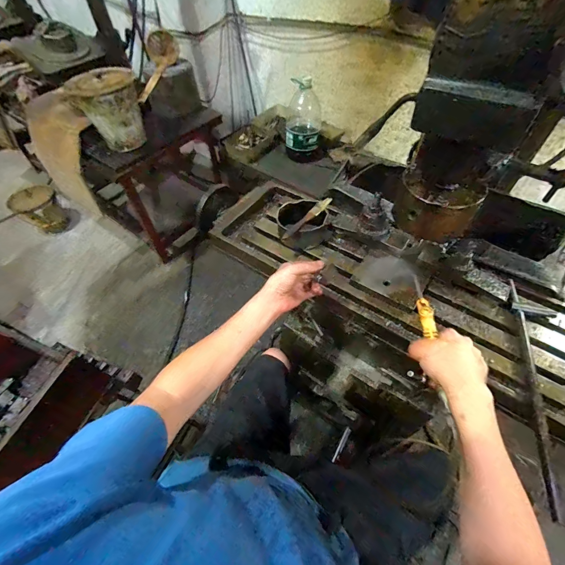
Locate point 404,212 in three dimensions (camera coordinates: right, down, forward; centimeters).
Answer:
(19.5, -11.2, 49.6)

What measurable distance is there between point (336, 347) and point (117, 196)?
183.7 centimetres

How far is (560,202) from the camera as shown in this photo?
4.555 ft

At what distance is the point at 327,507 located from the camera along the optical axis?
0.531 meters

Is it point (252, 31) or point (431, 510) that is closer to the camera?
point (431, 510)

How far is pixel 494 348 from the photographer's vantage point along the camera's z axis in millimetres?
532

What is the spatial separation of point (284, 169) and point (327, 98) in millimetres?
462

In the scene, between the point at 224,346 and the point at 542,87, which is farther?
the point at 224,346

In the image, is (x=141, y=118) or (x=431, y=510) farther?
(x=141, y=118)

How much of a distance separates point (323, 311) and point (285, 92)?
5.725 feet

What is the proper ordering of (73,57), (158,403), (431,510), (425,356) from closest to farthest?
(158,403) < (425,356) < (431,510) < (73,57)

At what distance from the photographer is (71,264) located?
1.750 metres

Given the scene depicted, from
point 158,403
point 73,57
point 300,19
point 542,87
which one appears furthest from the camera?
point 300,19

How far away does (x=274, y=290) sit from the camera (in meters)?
0.488

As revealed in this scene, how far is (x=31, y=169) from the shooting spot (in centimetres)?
218.3

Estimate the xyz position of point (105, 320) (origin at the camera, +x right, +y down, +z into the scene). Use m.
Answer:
(-0.961, 0.206, 1.651)

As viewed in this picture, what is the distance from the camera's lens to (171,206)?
2.066m

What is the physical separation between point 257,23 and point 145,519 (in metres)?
2.267

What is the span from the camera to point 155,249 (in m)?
1.842

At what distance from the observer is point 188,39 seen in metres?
1.748

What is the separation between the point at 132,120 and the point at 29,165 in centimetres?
149.7

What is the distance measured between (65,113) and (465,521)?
2042 millimetres

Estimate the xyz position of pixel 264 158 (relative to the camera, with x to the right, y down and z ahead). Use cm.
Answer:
(-10.2, -69.8, 171.8)
